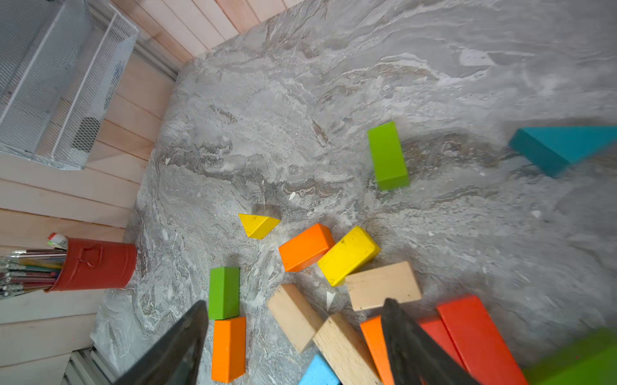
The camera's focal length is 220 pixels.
The distance from the fingertips to the tan bricks seen at (293,316) is 6.1 in.
